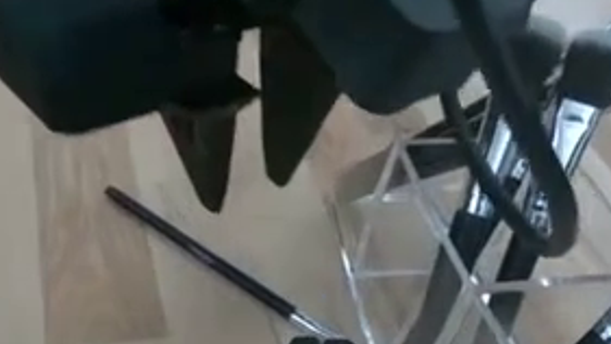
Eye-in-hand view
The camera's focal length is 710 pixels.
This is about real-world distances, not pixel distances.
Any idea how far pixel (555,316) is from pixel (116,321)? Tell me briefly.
7.4 inches
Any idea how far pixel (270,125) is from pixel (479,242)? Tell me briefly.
3.5 inches
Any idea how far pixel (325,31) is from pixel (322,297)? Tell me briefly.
5.5 inches
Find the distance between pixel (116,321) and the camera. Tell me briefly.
Around 10.4 inches.
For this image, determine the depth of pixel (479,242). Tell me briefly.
Depth: 9.5 inches.
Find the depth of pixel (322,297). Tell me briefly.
It's about 11.6 inches away.
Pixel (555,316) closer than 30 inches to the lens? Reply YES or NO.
YES
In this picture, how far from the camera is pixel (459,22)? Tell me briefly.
Its depth is about 6.9 inches.
